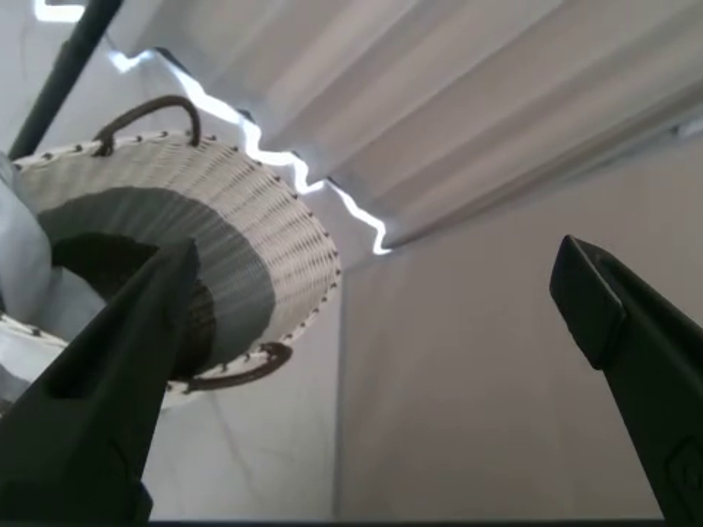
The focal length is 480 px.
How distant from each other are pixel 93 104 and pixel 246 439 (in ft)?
2.741

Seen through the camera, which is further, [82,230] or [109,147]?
[82,230]

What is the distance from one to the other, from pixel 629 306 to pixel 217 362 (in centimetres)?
75.1

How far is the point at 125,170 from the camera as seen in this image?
2.043ft

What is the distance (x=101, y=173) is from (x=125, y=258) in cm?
28.1

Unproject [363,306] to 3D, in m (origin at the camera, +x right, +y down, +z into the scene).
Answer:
(0.037, 0.124, 1.369)

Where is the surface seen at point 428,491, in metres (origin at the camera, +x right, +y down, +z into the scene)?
(0.159, 0.469, 0.971)

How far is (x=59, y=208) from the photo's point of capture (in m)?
0.617

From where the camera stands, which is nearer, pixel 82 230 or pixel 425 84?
pixel 82 230

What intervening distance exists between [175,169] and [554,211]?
0.866 metres

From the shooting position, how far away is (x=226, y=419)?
3.315 feet

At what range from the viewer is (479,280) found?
1.165m

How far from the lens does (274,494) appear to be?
3.350 ft

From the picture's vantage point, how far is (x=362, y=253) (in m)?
1.577

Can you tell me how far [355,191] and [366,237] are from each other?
0.172 m

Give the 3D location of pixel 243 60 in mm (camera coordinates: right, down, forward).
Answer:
(-279, -527, 1218)

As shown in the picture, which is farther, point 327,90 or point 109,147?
point 327,90

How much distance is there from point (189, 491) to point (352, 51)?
104.2cm

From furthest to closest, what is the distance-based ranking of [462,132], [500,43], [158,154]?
[462,132] → [500,43] → [158,154]

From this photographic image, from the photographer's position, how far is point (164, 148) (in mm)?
618

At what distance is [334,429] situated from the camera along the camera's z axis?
3.968 ft

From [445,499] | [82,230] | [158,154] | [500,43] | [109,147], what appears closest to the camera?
[109,147]

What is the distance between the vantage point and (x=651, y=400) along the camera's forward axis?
148 millimetres
